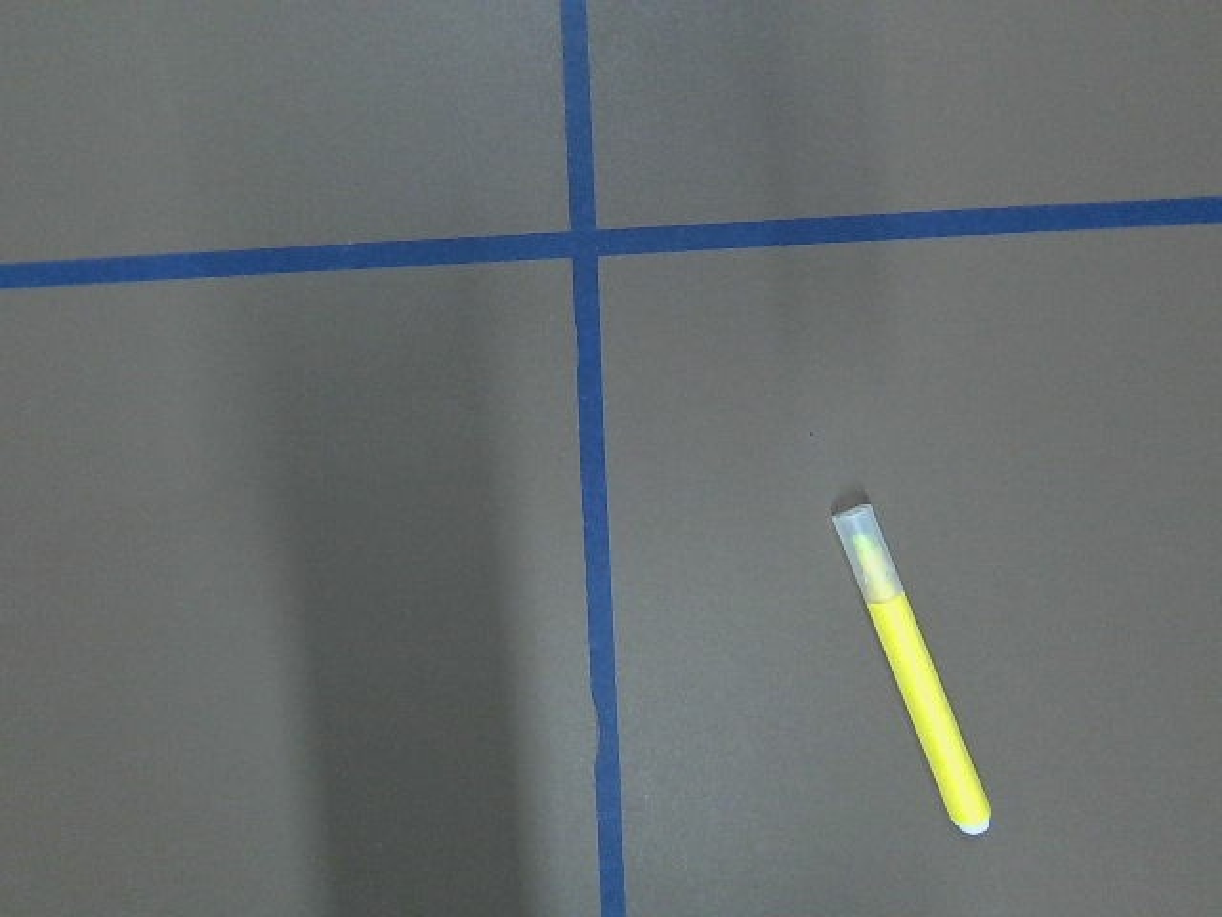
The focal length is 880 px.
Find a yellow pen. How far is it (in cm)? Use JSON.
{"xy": [957, 778], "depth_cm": 34.8}
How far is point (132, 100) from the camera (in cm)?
35.0
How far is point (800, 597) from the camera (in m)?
0.354
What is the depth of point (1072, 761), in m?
0.354
